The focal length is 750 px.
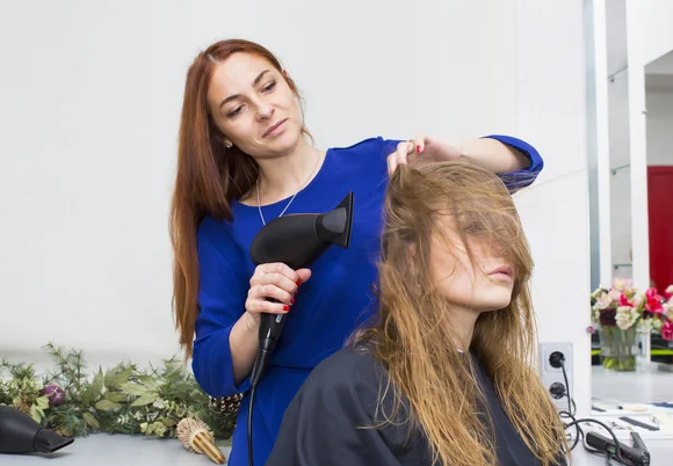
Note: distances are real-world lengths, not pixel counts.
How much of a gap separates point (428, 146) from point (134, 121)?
4.01 feet

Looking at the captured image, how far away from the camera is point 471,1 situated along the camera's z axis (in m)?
2.21

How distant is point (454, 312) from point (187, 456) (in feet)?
3.50

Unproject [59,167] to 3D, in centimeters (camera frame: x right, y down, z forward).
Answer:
(-82, -19, 221)

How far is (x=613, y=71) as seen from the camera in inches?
93.8

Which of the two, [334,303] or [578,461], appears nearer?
[334,303]

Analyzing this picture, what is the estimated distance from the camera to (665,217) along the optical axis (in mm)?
2423

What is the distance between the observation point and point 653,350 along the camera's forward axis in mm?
2404

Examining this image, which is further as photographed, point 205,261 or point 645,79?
point 645,79

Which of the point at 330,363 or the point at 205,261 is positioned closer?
the point at 330,363

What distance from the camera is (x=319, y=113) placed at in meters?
2.21

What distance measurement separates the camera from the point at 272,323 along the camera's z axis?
48.6 inches

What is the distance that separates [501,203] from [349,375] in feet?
1.18

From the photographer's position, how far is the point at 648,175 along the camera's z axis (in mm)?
2450

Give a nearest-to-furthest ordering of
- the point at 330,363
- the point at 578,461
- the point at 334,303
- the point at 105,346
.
1. the point at 330,363
2. the point at 334,303
3. the point at 578,461
4. the point at 105,346

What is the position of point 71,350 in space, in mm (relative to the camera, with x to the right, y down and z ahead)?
(-772, 343, 2176)

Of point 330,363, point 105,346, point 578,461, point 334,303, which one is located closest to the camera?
point 330,363

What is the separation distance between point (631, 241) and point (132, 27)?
5.53ft

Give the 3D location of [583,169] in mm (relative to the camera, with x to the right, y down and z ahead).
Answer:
(720, -185, 2183)

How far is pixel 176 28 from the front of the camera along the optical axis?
224cm

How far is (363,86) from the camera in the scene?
7.29ft

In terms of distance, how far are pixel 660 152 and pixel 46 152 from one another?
195cm

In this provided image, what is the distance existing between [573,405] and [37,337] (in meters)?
1.56
